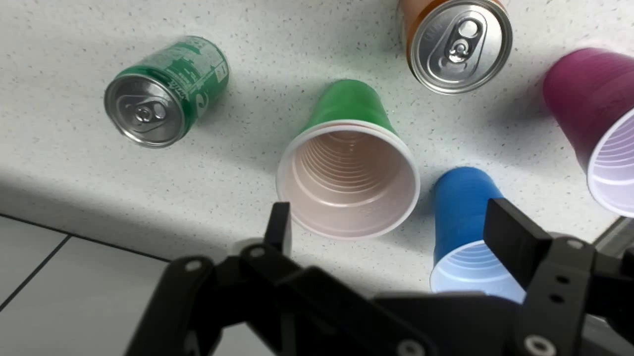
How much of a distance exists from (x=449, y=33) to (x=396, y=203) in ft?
0.354

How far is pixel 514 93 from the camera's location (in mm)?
310

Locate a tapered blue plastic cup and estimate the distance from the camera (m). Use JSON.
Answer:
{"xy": [460, 212], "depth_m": 0.312}

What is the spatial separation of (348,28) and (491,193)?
19.0 cm

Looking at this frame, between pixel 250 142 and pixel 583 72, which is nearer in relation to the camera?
pixel 583 72

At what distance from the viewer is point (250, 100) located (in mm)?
348

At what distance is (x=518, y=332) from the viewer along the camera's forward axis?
0.241 ft

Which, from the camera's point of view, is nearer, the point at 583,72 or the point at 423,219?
the point at 583,72

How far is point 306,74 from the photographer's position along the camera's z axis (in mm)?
326

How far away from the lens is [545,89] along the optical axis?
299 millimetres

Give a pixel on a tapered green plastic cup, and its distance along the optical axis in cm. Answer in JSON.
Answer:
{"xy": [349, 104], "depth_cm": 25.1}

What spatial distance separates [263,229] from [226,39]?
0.223m

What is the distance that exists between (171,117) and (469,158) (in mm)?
267

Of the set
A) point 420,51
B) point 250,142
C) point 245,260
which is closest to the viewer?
point 245,260

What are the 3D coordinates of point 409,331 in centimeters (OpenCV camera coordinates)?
(1.8, 3.1, 7.4)

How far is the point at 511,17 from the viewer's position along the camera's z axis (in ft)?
0.912

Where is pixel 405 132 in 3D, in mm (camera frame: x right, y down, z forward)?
(82, -43, 345)

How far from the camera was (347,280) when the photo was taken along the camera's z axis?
47.2 centimetres

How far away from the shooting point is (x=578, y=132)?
236mm
